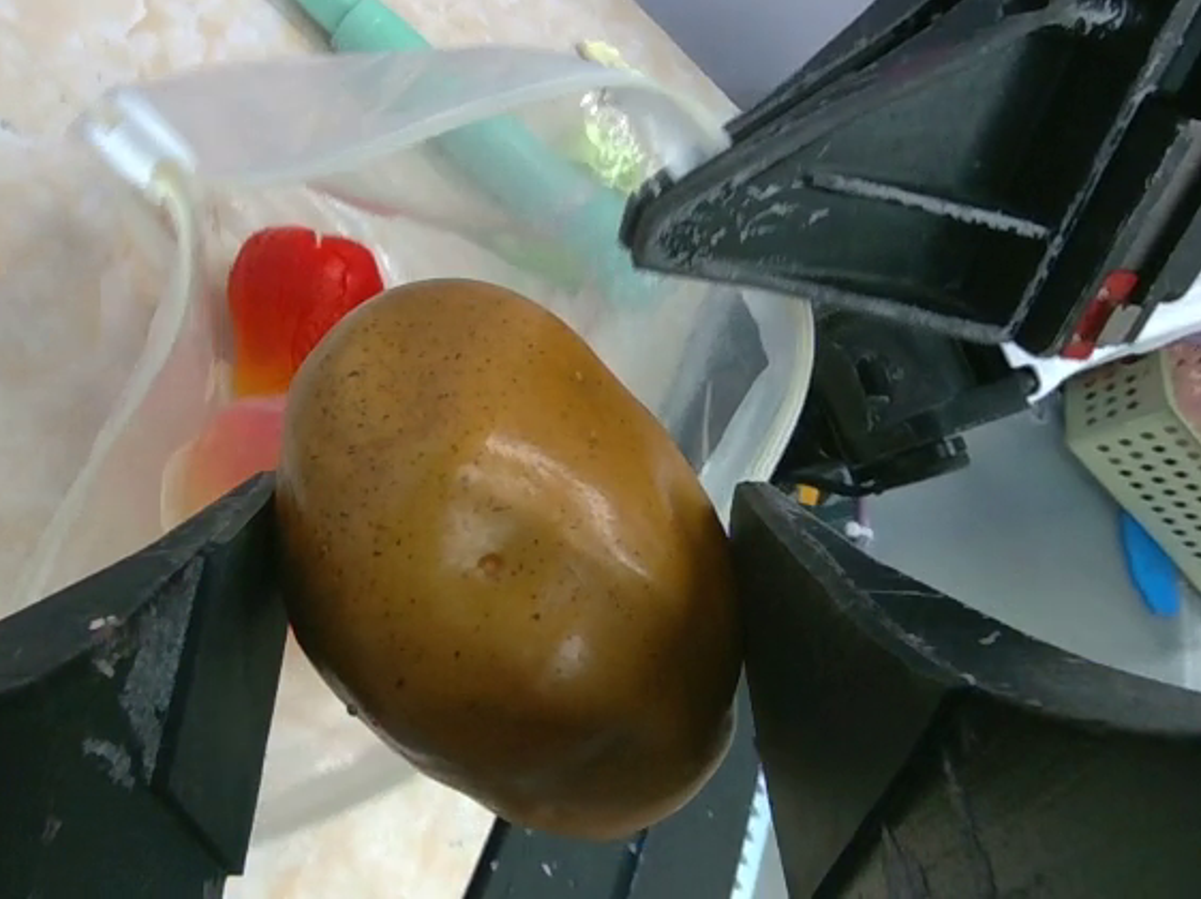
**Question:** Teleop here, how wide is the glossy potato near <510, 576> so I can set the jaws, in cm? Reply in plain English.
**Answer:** 8cm or so.

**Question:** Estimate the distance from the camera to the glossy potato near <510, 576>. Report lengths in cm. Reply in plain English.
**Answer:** Maybe 11cm.

